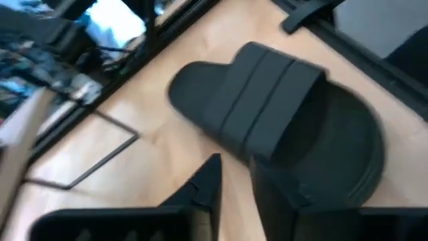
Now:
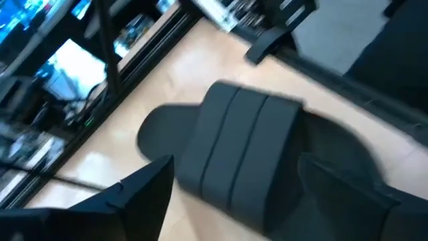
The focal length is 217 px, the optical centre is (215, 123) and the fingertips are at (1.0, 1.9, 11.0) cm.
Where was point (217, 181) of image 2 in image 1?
[234, 131]
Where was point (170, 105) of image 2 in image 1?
[202, 63]
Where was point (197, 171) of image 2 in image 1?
[218, 120]
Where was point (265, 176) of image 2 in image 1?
[277, 130]
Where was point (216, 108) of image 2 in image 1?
[244, 66]
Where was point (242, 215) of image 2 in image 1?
[251, 160]
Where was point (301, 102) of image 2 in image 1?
[323, 71]
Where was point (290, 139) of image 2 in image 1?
[306, 102]
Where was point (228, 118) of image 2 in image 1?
[253, 77]
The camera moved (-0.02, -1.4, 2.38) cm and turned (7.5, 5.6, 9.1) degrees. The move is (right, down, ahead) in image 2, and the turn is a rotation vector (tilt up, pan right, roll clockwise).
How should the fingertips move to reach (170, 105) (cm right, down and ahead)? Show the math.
Match in image 1: (202, 63)
Lens distortion: small
With the camera's turn undone = (202, 63) rotated by (-7.5, -5.6, -9.1) degrees = (174, 96)
Disparity in y = 96 − 105 = -9 px, too small to triangulate
Estimated depth ≈ 25.7 cm
Right of the camera = (x − centre x) × depth / focal length = (170 − 215) × 25.7 / 217 = -5.3 cm
Down from the camera = (y − centre y) × depth / focal length = (105 − 123) × 25.7 / 217 = -2.1 cm
From the fingertips = (right, down, depth) − fingertips = (-5.3, -2.1, 25.7) − (1.0, 1.9, 11.0) = (-6.3, -4.0, 14.7) cm
Is that point where the fingertips would close? no
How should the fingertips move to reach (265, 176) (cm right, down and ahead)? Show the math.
Match in image 1: (277, 130)
Lens distortion: small
With the camera's turn undone = (277, 130) rotated by (-7.5, -5.6, -9.1) degrees = (258, 150)
Disparity in y = 150 − 176 = -26 px
Pixels from centre = 150 − 123 = 27 px
Depth = (focal length × move down − pixels from centre × move ahead) / disparity = (217 × (-1.4) − 27 × 2.38) / (-26) = (-303.8 − 64.26) / (-26) = -368.06 / (-26) = 14.2 cm
Right of the camera = (x − centre x) × depth / focal length = (265 − 215) × 14.2 / 217 = 3.3 cm
Down from the camera = (y − centre y) × depth / focal length = (176 − 123) × 14.2 / 217 = 3.5 cm
From the fingertips = (right, down, depth) − fingertips = (3.3, 3.5, 14.2) − (1.0, 1.9, 11.0) = (2.3, 1.6, 3.2) cm
Is that point where the fingertips would close? no
